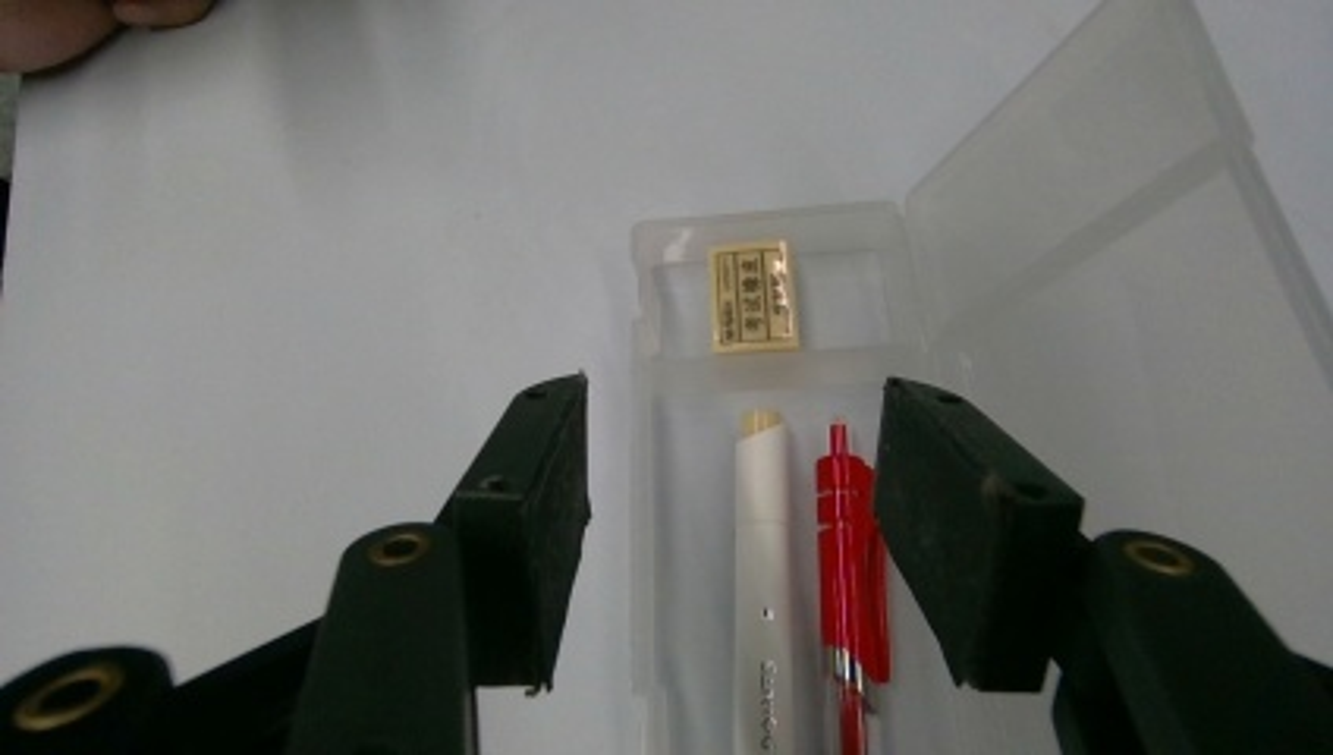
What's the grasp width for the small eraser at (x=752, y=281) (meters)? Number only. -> 0.021
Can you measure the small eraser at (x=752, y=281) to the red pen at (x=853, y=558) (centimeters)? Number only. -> 7.4
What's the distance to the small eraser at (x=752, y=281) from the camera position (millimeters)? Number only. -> 181
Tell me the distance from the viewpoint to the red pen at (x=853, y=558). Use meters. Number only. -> 0.154
